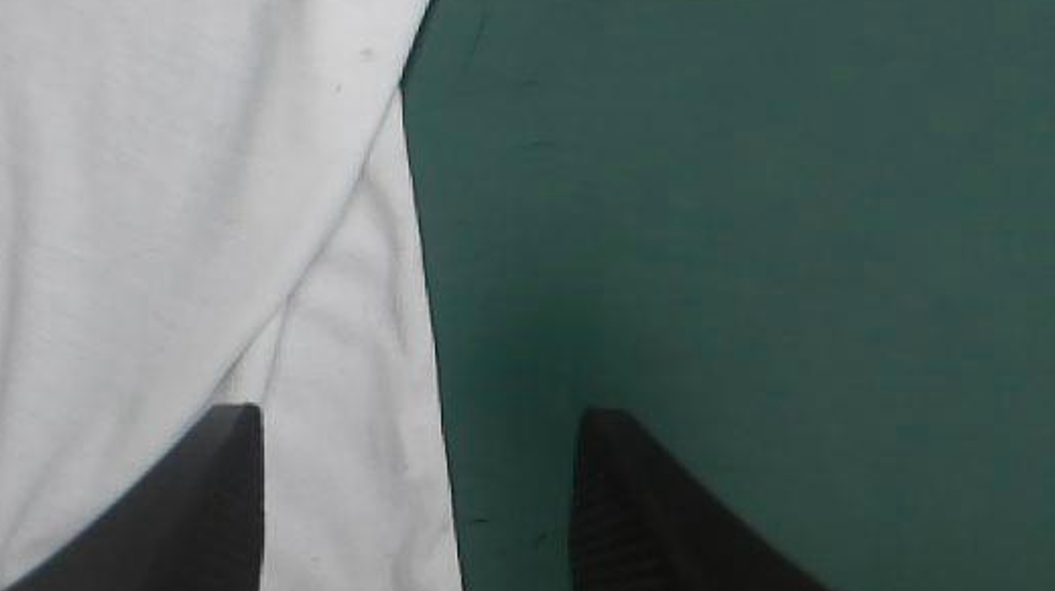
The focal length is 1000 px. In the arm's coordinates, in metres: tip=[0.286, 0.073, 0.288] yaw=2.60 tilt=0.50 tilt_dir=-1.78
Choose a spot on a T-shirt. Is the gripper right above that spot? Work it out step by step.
T-shirt: pixel (90, 23)
Spot straight below the gripper: (517, 386)
Offset right in the picture ≈ -0.150 m
Offset up in the picture ≈ 0.122 m
Picture right, in the arm's axes = (cos(yaw), sin(yaw)) = (cos(2.60), sin(2.60)) = (-0.857, 0.516)
Picture up, in the arm's axes = (-sin(yaw), cos(yaw)) = (-0.516, -0.857)
Move = offset right × picture right + offset up × picture up = -0.150 × (-0.857, 0.516) + 0.122 × (-0.516, -0.857) = (0.066, -0.182) m
Target = tip + move = (0.286, 0.073) + (0.066, -0.182) = (0.352, -0.109) m
Length of the move = √(0.066² + (-0.182)²) = 0.194 m
Lined up (within 0.02 m)? 0.194 ≥ 0.02, so no
